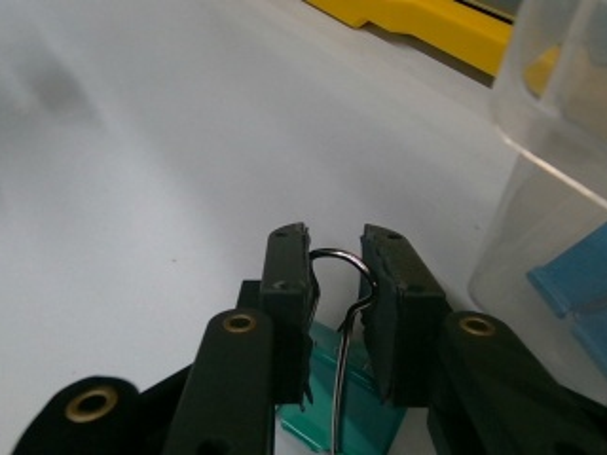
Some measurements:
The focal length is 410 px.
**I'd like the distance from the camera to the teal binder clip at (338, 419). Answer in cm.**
9.0 cm.

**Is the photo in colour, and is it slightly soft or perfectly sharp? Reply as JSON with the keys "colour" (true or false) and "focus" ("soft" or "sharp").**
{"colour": true, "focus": "soft"}

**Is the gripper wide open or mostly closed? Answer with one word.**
Closed

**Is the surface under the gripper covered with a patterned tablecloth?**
No, the surface is plain and pale.

